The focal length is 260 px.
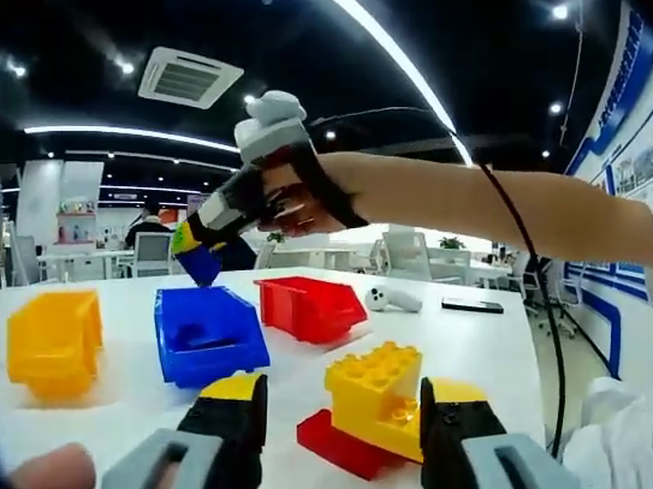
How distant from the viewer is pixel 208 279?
0.257 m

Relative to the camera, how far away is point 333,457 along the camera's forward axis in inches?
4.94

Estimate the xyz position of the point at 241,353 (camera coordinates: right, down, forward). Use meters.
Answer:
(-0.085, 0.107, 0.225)

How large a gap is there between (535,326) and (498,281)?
128.4 centimetres

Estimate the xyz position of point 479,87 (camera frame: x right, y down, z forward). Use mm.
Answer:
(1630, -1760, 2003)

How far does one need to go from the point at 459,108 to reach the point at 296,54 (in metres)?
2.030

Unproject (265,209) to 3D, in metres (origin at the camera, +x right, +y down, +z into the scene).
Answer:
(-0.062, -0.036, 0.252)

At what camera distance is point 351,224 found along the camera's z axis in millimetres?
227

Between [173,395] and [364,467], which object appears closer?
[364,467]

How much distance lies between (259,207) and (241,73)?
7.694 feet

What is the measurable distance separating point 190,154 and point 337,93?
10.492 ft

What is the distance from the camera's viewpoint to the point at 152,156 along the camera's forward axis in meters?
3.842

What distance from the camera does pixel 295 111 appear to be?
219 mm

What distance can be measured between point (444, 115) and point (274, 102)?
2878 mm

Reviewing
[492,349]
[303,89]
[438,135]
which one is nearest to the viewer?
[492,349]

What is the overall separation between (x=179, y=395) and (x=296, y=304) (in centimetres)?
21.6

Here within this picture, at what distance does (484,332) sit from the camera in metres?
0.390

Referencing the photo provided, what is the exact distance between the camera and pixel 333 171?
21.0 cm

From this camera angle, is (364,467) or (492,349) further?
(492,349)

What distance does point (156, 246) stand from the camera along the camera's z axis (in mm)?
2212

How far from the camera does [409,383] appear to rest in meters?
0.130

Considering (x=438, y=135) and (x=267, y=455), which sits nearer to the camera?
(x=267, y=455)

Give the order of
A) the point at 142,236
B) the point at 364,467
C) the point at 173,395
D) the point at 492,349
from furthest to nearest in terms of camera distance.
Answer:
1. the point at 142,236
2. the point at 492,349
3. the point at 173,395
4. the point at 364,467
